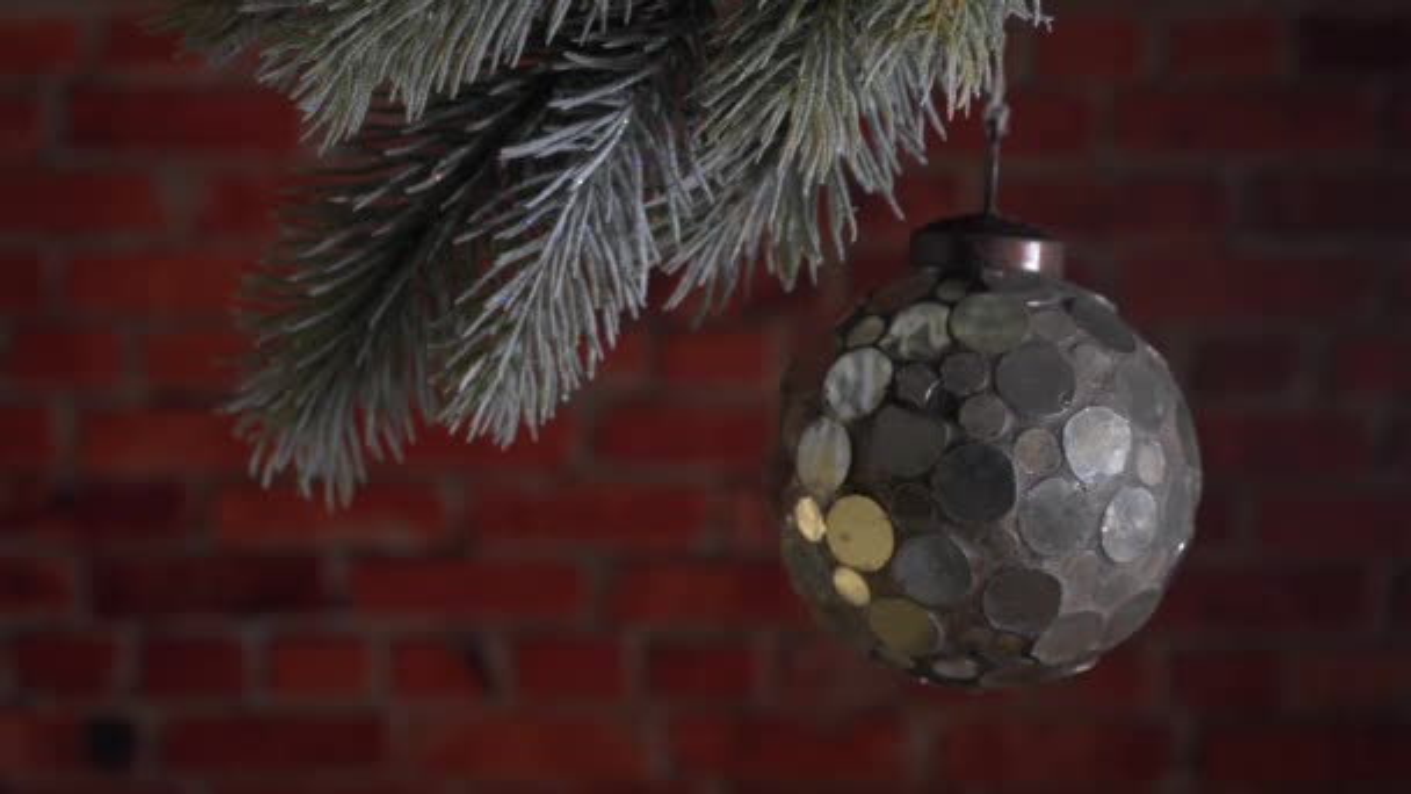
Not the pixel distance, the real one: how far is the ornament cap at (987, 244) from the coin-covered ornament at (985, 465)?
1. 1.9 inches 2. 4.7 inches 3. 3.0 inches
1

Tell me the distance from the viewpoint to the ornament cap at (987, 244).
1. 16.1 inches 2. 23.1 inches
1

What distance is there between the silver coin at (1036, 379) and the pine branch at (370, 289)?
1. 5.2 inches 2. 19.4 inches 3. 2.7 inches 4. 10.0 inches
1

